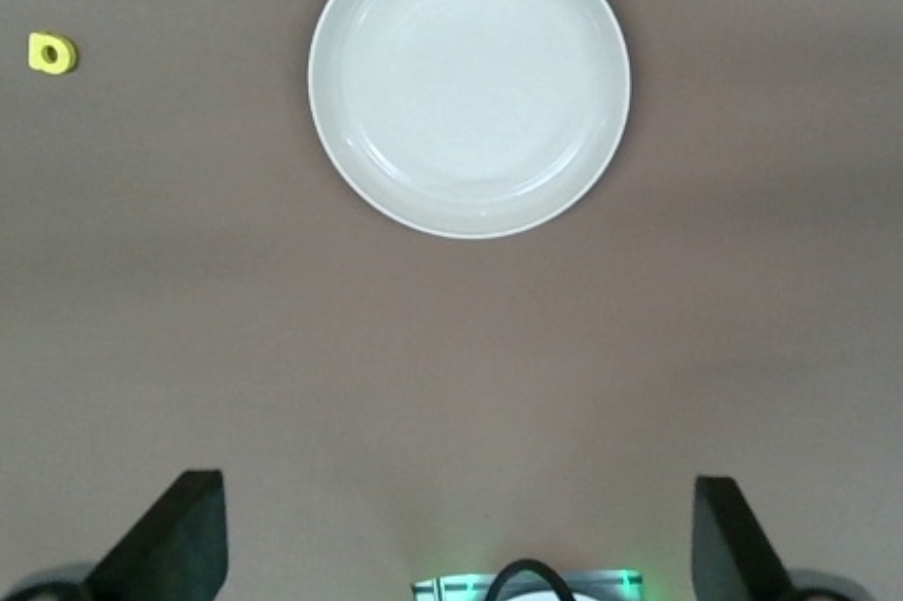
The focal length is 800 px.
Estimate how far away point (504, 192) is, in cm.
53.3
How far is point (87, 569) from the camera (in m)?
0.676
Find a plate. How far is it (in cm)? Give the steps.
Pixel: (470, 56)
Edges: (309, 81), (628, 81)
Apparent span = 628 - 309 = 319 px
Real span ≈ 19.7 cm
Distance from the camera = focal length × real span / apparent span = 800 × 19.7 / 319 = 49.4 cm
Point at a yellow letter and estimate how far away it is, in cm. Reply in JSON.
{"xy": [54, 54], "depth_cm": 50.9}
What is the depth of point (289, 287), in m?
0.573
